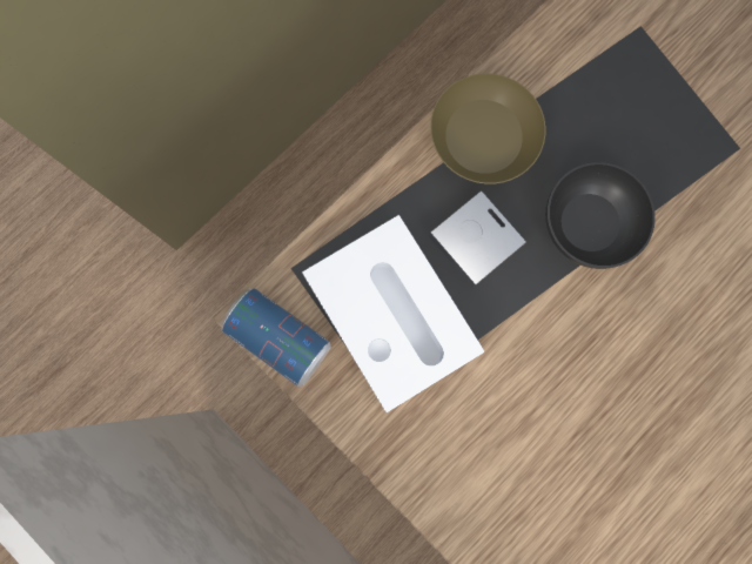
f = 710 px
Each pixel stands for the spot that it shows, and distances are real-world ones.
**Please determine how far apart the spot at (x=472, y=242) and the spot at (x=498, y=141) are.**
14.7 cm

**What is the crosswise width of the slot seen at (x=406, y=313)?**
3.1 cm

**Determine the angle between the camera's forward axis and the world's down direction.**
9 degrees

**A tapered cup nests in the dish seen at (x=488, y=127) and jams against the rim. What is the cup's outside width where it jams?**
14.5 cm

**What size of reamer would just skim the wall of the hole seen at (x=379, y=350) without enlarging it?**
2.8 cm

